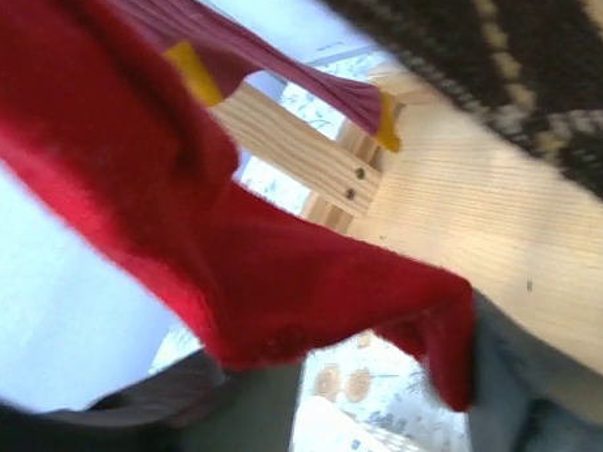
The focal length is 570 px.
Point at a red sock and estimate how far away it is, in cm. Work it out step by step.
Pixel: (151, 170)
Opposite edges: (82, 236), (194, 99)
Size in pixels = √((194 - 82)² + (236 - 99)²) = 177 px
Actual size ≈ 2.8 cm
Depth = focal length × actual size / size in pixels = 570 × 2.8 / 177 = 9.0 cm
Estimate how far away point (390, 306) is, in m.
0.107
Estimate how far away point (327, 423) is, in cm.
45.8
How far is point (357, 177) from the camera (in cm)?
53.0
